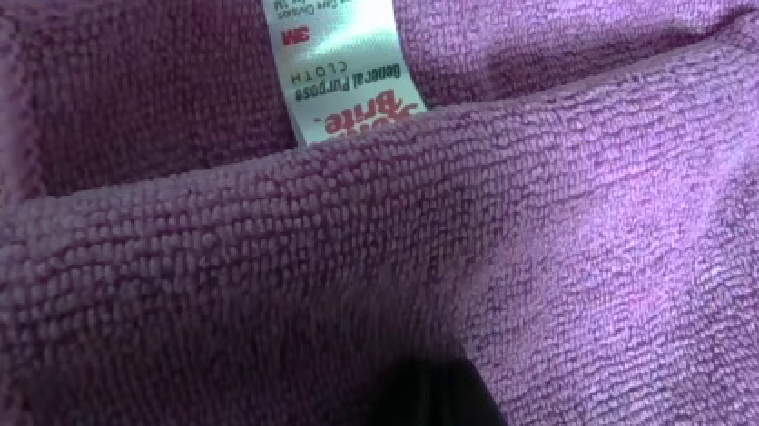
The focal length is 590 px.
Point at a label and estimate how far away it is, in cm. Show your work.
Pixel: (345, 84)
Edge pixels: (275, 57), (395, 27)
Size in pixels = √((395 − 275)² + (57 − 27)²) = 124 px
True size ≈ 2.0 cm
Depth = focal length × true size ÷ size in pixels = 590 × 2.0 ÷ 124 = 9.5 cm
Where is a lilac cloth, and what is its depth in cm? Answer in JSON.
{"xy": [676, 220], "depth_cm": 10.8}
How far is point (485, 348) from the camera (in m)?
0.093
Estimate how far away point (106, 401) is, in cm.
6.8
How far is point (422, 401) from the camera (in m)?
0.077
